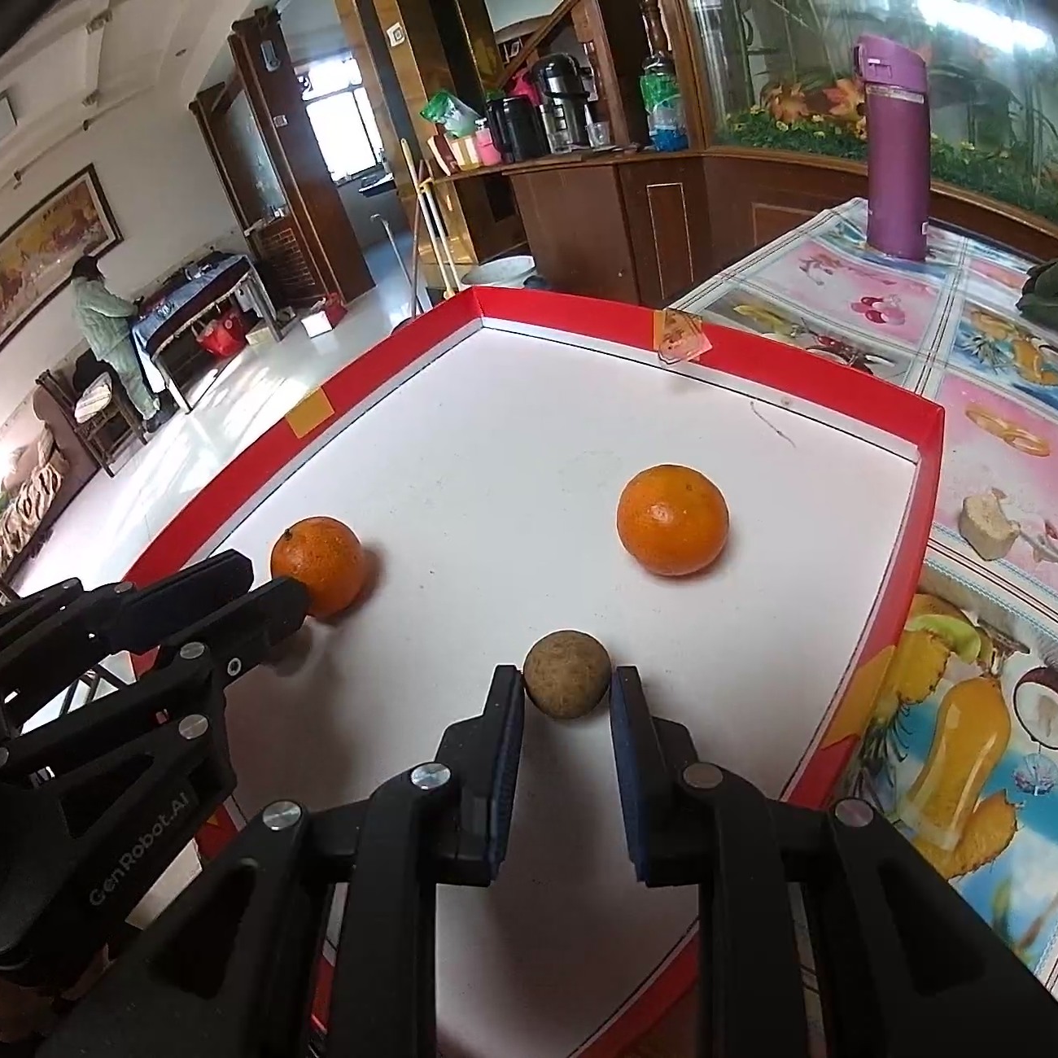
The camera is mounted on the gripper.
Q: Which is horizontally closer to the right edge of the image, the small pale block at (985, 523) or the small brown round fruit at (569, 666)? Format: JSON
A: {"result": "the small pale block"}
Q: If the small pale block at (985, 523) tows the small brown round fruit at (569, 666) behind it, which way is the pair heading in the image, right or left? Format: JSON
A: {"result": "right"}
